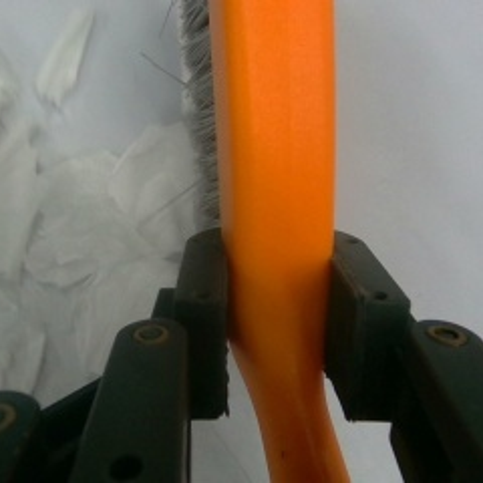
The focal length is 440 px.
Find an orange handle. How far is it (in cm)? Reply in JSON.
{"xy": [272, 35], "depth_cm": 7.9}
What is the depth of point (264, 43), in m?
0.08
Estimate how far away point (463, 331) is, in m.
0.07
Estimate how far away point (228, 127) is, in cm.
8.5
